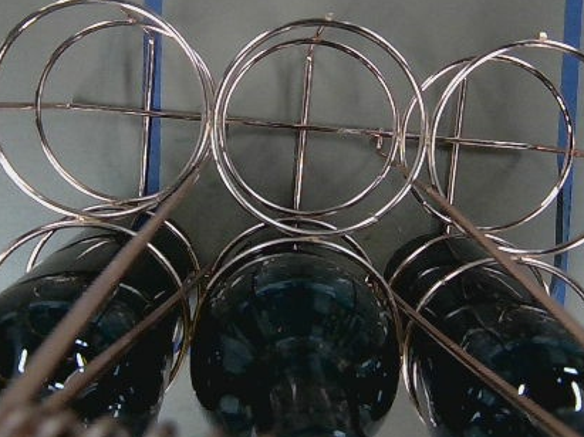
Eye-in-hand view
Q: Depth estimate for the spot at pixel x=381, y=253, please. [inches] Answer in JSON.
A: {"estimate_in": 14.9}
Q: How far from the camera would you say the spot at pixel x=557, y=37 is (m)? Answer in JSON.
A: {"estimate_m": 0.364}
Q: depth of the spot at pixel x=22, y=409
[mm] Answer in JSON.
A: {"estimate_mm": 177}
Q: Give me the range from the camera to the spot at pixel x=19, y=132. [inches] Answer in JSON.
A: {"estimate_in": 14.3}
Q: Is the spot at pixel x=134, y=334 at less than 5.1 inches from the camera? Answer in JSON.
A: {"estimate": false}
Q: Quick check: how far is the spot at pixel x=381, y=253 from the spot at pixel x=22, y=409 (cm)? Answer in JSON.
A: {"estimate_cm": 23.8}
